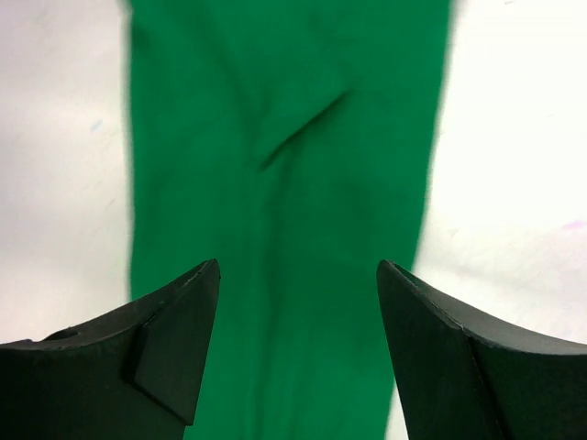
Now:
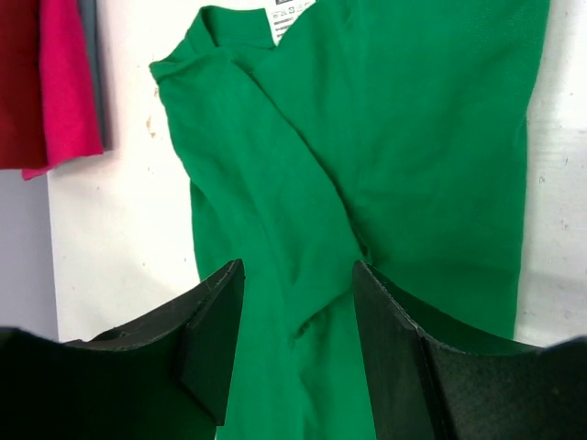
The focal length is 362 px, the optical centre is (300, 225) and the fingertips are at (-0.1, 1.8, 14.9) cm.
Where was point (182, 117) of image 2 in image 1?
out of view
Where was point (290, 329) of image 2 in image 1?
[255, 160]
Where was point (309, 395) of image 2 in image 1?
[268, 224]
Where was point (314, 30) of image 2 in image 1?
out of view
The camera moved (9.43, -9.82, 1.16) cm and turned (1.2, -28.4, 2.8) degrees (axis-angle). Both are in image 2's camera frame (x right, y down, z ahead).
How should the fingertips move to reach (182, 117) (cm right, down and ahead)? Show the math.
In image 1: out of view, so can't triangulate
Depth by eye ≈ 26.3 cm
Right of the camera = (x - centre x) * depth / focal length = (182 - 300) * 26.3 / 362 = -8.6 cm
Down from the camera = (y - centre y) * depth / focal length = (117 - 225) * 26.3 / 362 = -7.8 cm
From the fingertips = (right, down, depth) - fingertips = (-8.6, -7.8, 26.3) - (-0.1, 1.8, 14.9) = (-8.5, -9.6, 11.4) cm
Would closing now pinch that exact spot? no
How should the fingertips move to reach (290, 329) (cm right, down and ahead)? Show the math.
In image 1: (255, 160)
Lens distortion: small
With the camera's turn undone = (255, 160) rotated by (-1.2, 28.4, -2.8) degrees = (438, 162)
Shift in y = 162 - 329 = -167 px
Pixels from centre = 162 - 225 = -63 px
Depth = (focal length * move down - pixels from centre * move ahead) / shift = (362 * (-9.82) - (-63) * 1.16) / (-167) = (-3554.84 - (-73.08)) / (-167) = -3481.76 / (-167) = 20.8 cm
Right of the camera = (x - centre x) * depth / focal length = (290 - 300) * 20.8 / 362 = -0.6 cm
Down from the camera = (y - centre y) * depth / focal length = (329 - 225) * 20.8 / 362 = 6.0 cm
From the fingertips = (right, down, depth) - fingertips = (-0.6, 6.0, 20.8) - (-0.1, 1.8, 14.9) = (-0.5, 4.2, 5.9) cm
Would closing now pinch that exact spot? no
